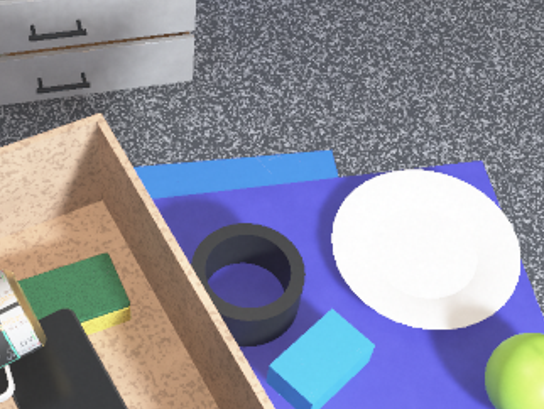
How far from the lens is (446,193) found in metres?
1.033

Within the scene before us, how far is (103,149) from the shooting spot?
91.9 centimetres

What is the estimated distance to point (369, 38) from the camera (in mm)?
2280

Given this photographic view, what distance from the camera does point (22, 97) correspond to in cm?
205.1

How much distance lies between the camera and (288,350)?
891 mm

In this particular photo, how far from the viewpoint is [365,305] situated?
963 mm

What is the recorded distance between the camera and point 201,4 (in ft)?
7.518

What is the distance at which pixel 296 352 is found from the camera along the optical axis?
2.923ft

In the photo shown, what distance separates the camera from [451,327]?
940mm
